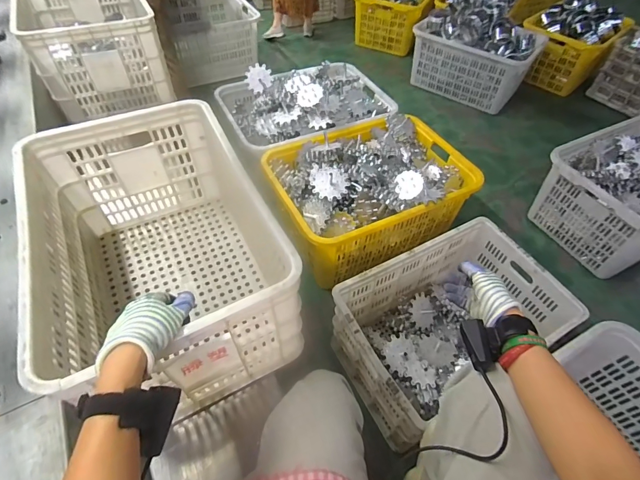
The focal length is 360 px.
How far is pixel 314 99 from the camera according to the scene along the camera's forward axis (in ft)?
5.153

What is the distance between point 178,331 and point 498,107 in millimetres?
2392

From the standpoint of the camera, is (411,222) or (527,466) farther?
(411,222)

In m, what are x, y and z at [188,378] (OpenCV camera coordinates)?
(-0.202, 0.213, 0.564)

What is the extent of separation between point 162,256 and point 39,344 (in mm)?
408

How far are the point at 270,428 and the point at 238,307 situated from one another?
0.266m

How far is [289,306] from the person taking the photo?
568 millimetres

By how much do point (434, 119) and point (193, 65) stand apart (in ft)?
5.287

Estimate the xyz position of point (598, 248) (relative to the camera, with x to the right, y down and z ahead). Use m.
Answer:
(1.131, 0.033, 1.412)

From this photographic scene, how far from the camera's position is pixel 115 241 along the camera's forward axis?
0.888 m

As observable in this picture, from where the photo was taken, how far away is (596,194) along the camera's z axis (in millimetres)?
1343

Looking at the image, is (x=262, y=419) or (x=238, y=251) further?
(x=238, y=251)

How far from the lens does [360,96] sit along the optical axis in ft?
5.870

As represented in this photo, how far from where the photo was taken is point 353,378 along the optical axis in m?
1.259

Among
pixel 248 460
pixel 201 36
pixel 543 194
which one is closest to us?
pixel 248 460

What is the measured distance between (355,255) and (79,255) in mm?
924

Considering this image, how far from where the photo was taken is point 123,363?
379 mm

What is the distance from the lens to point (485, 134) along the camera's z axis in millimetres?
2107

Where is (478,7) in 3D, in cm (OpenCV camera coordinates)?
(96.4, -141.6, 214.5)

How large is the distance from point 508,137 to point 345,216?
1235 mm

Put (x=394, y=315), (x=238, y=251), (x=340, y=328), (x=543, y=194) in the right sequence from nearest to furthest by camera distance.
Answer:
(x=238, y=251) < (x=340, y=328) < (x=394, y=315) < (x=543, y=194)

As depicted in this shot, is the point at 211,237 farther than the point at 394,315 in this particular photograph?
No

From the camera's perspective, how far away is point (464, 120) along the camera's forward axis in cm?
224.7
